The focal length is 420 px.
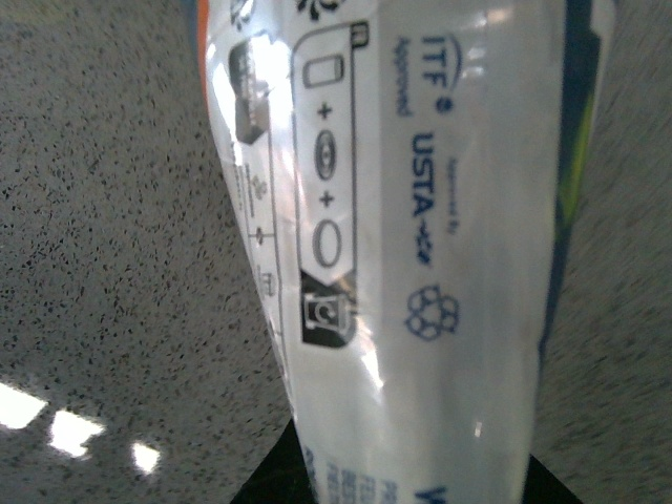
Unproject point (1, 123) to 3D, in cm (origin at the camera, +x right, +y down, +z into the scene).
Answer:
(-16.9, -6.8, 21.0)

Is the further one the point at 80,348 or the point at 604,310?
the point at 80,348

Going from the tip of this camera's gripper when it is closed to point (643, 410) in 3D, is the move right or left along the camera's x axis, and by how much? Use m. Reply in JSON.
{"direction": "right", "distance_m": 0.110}

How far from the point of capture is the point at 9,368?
19.3cm

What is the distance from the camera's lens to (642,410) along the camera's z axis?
16.0cm

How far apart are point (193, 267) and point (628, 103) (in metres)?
0.200

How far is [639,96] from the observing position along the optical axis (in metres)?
0.173

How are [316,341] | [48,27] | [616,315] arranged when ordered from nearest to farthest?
[316,341], [616,315], [48,27]

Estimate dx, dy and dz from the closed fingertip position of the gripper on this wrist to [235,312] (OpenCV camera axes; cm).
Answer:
(-5.2, 0.2, 8.4)

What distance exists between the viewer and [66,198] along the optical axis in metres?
0.200

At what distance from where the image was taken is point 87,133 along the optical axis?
203mm

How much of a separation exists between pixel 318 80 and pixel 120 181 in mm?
175

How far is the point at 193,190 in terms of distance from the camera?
0.193 meters

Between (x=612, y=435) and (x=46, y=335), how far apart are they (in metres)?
0.247

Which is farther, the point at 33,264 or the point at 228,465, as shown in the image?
the point at 33,264

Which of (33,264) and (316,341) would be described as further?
(33,264)

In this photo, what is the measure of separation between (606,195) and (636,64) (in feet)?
0.190

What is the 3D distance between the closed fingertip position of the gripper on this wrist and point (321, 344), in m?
0.044

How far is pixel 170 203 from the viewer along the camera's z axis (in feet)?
0.635

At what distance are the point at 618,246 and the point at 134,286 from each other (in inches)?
8.24

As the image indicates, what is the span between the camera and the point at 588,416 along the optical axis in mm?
162

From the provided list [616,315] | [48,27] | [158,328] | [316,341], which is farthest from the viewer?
[48,27]

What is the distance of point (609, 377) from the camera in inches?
6.40

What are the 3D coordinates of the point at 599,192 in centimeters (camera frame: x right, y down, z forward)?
(10.9, -2.7, 17.1)

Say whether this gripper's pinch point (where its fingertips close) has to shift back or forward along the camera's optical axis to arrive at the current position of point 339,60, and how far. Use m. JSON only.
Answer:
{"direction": "back", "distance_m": 0.047}

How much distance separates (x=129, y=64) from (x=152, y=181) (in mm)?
61

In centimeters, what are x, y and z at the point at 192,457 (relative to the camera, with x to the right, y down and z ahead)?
(-6.2, 8.7, 17.9)
